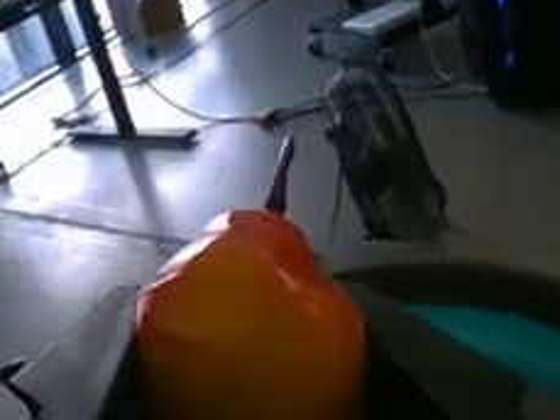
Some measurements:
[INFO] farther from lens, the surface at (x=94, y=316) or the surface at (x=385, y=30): surface at (x=385, y=30)
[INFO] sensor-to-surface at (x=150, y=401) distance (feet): 0.3
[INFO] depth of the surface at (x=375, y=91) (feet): 6.3
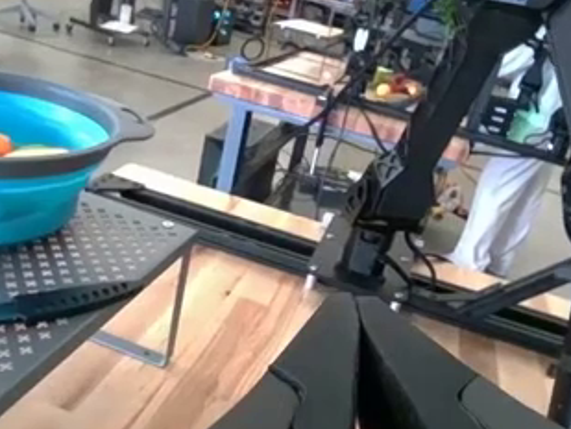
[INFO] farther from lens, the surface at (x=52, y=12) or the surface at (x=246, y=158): surface at (x=52, y=12)
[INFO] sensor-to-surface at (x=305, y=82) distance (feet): 6.4
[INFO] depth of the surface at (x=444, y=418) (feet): 0.2
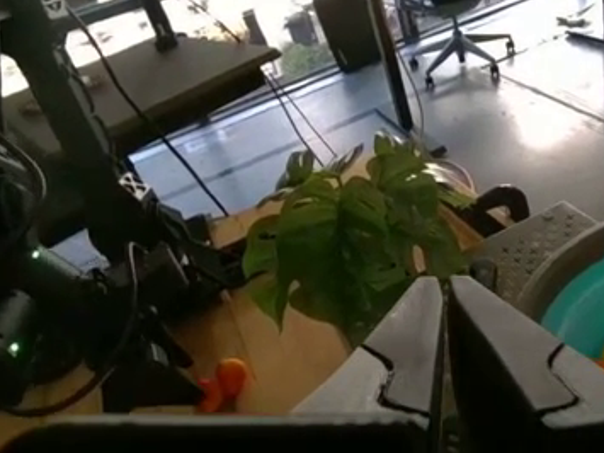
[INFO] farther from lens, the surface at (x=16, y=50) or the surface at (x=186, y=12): surface at (x=186, y=12)
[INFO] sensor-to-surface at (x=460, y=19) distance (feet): 11.9
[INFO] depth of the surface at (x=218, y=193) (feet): 9.6
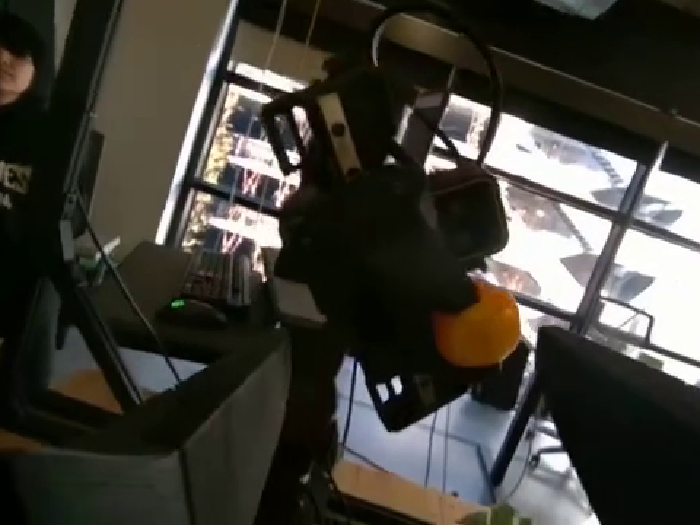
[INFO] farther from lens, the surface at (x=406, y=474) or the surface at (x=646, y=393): surface at (x=406, y=474)
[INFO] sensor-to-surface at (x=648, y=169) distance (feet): 10.5
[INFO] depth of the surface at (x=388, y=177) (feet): 0.7
